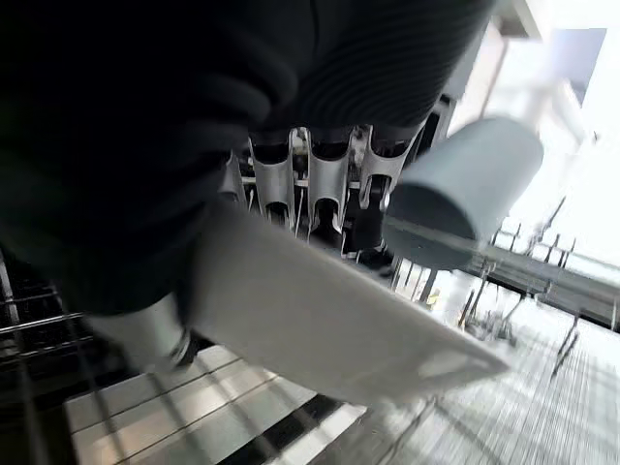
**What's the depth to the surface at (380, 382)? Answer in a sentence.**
The surface at (380, 382) sits about 116 millimetres away.

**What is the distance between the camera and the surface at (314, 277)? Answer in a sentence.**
That's 94 millimetres.

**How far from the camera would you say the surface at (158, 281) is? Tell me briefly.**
75 millimetres or so.

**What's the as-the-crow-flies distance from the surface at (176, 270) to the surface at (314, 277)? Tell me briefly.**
Best guess: 39 millimetres.

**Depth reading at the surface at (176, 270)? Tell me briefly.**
Estimated at 81 millimetres.

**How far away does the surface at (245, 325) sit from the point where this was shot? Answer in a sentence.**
I'd say 104 millimetres.

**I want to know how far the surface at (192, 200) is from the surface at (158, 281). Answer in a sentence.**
I'd say 25 millimetres.

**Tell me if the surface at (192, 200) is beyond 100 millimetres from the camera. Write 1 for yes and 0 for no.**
0

